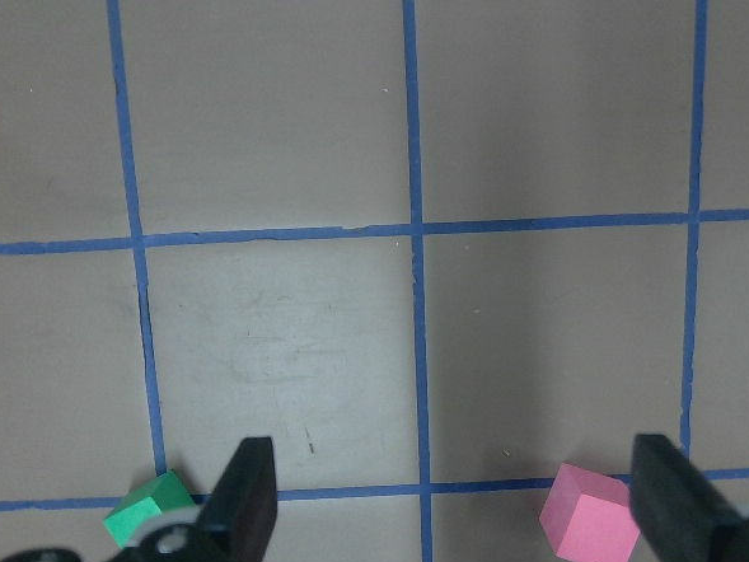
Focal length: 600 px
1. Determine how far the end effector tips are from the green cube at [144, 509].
0.424 metres
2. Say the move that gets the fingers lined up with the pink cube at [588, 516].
right: 0.128 metres; down: 0.201 metres
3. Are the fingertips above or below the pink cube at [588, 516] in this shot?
above
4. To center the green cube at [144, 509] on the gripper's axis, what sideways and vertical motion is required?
left: 0.237 metres; down: 0.197 metres
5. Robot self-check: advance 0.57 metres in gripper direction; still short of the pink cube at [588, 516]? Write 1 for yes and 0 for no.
0
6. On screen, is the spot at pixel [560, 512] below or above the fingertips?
below
